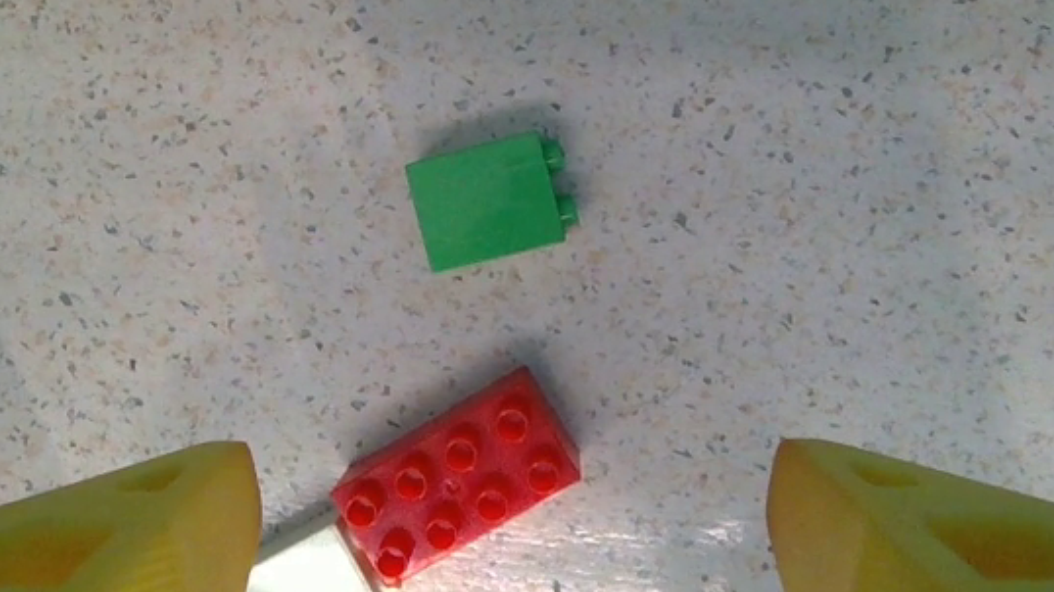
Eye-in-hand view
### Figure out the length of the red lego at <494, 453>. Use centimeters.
It's about 7 cm long.

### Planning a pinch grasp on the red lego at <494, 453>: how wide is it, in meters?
About 0.03 m, judging by the image.

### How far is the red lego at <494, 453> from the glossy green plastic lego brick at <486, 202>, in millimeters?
They're about 68 mm apart.

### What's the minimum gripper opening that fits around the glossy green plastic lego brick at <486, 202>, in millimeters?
It's about 38 mm across.

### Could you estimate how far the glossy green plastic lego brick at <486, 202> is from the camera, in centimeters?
It's roughly 21 cm from the lens.

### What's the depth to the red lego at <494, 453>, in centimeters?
Somewhere near 21 cm.

